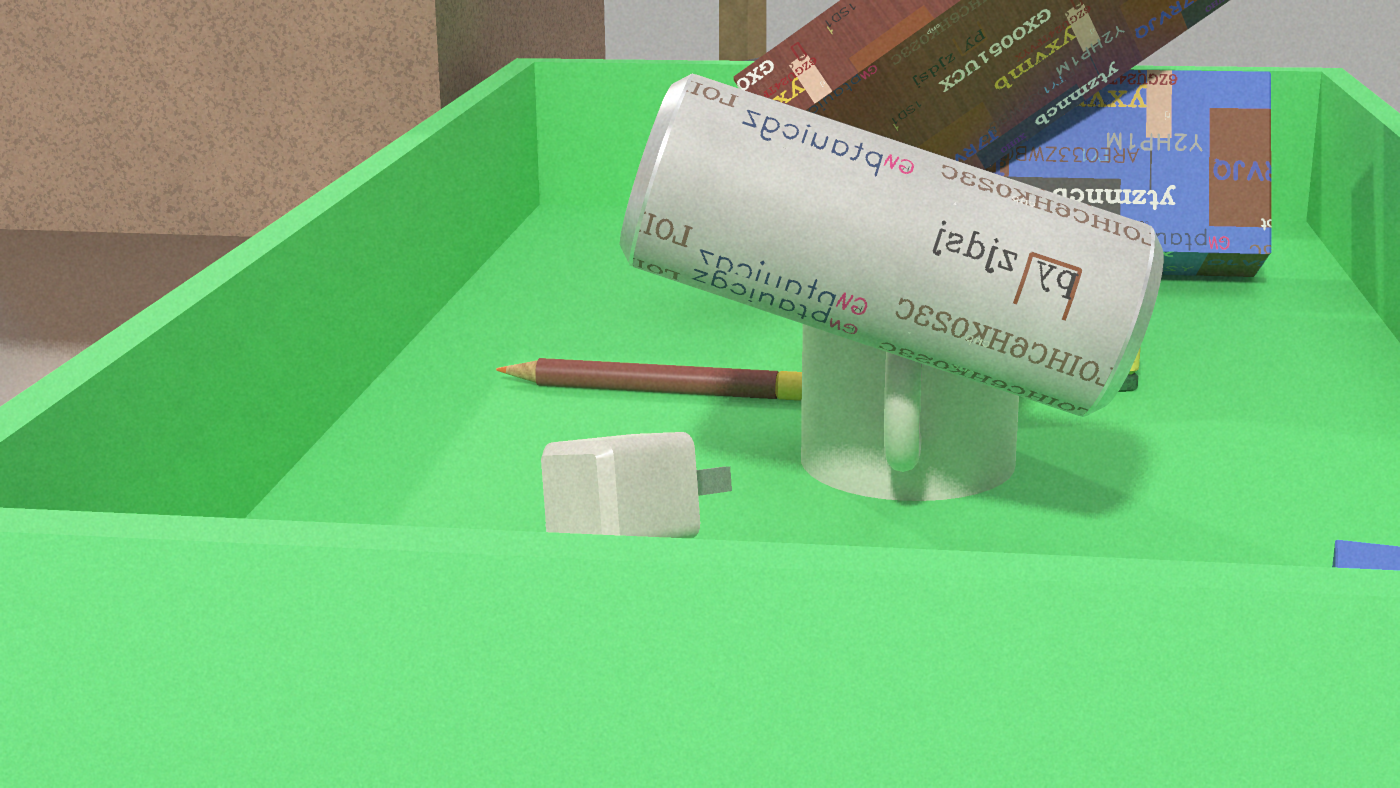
Let me know whether the can @ column 892, row 246 is farther from the camera than 76 centimeters. Answer: No.
Let me know whether the pen @ column 660, row 378 is farther from the camera than 50 centimeters. Answer: Yes.
Let me know whether the spot at column 1193, row 23 is farther from the camera than 34 centimeters. Answer: Yes.
Let me know whether the spot at column 853, row 47 is farther from the camera than 40 centimeters. Answer: Yes.
Let me know whether the plug @ column 627, row 485 is farther from the camera than 60 centimeters. Answer: No.
Let me know whether the spot at column 1034, row 12 is farther from the camera than 200 centimeters. Answer: No.
